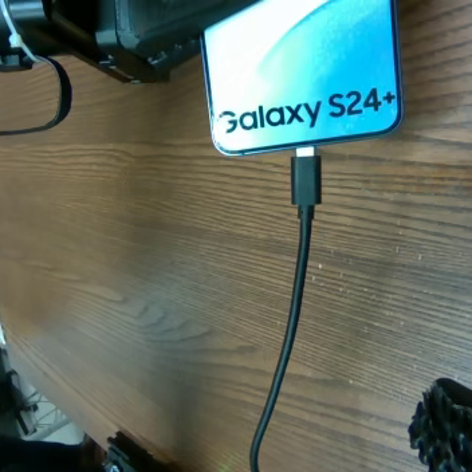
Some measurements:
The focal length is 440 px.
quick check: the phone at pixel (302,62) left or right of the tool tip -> right
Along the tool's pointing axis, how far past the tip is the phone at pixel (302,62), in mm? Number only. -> 111
